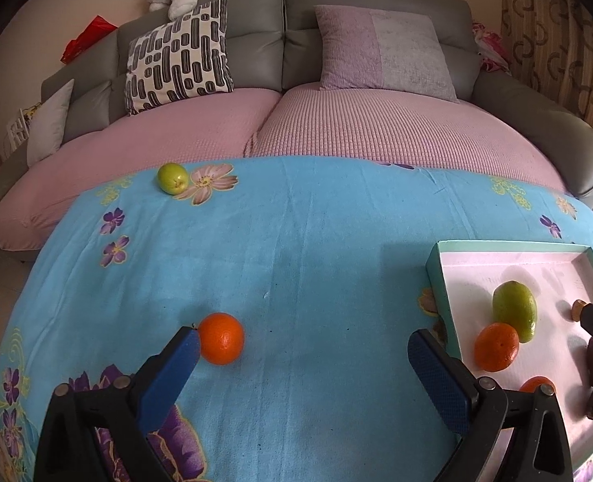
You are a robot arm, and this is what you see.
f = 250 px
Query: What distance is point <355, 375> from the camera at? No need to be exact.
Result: That's 14 cm.
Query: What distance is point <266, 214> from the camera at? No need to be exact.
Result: That's 25 cm.
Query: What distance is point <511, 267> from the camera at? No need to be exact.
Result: That's 18 cm.
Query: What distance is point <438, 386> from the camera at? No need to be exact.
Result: That's 7 cm.
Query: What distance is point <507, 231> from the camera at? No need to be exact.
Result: That's 22 cm.
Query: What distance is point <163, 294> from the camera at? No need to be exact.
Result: That's 19 cm.
